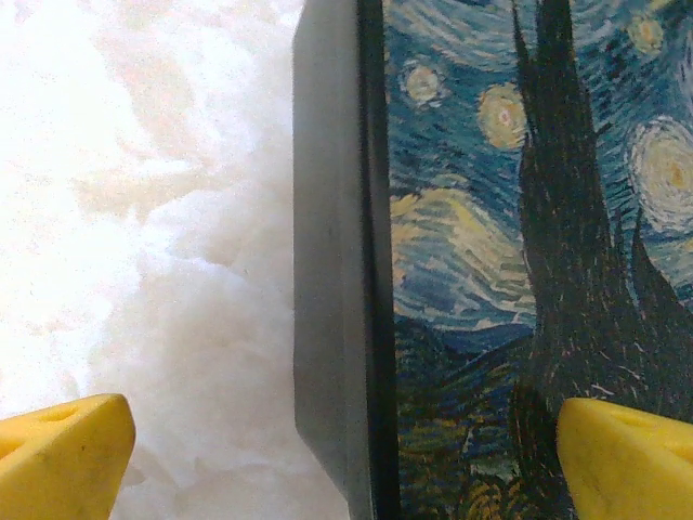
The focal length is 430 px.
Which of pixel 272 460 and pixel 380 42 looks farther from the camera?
pixel 272 460

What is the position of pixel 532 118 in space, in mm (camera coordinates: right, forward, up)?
(41, 90, 31)

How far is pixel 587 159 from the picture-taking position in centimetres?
9.5

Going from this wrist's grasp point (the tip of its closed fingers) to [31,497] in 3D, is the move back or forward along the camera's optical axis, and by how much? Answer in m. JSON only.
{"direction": "back", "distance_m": 0.028}

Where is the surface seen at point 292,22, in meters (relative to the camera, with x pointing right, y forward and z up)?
(-0.019, 0.176, 0.100)

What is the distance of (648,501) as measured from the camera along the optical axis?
0.067m

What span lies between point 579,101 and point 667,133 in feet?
0.095

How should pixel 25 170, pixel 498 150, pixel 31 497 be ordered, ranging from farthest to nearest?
pixel 25 170 → pixel 498 150 → pixel 31 497

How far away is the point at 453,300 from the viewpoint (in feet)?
0.267

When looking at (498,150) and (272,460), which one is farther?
(272,460)

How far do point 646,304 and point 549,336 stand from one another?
0.030 meters

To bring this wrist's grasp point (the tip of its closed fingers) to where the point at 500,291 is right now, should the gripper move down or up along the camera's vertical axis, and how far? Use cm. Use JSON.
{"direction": "up", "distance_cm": 2.9}

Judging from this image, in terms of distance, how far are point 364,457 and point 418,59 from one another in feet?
0.254

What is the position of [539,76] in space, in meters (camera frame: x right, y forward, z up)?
(0.043, 0.091, 0.040)

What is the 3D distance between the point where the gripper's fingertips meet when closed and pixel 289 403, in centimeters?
7.2

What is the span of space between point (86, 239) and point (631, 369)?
6.51 inches

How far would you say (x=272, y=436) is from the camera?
0.158 m

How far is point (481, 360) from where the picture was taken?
8.3 cm

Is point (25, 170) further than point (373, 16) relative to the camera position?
Yes

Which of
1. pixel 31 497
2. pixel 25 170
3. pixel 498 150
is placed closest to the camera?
pixel 31 497

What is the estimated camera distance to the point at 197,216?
0.517ft

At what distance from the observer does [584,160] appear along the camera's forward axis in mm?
95

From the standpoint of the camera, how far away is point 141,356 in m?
0.147

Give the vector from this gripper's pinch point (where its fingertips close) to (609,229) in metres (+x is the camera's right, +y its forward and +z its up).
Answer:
(0.061, 0.002, 0.042)

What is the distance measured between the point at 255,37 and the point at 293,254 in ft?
0.292

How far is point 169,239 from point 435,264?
0.109 m

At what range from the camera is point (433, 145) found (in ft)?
0.266
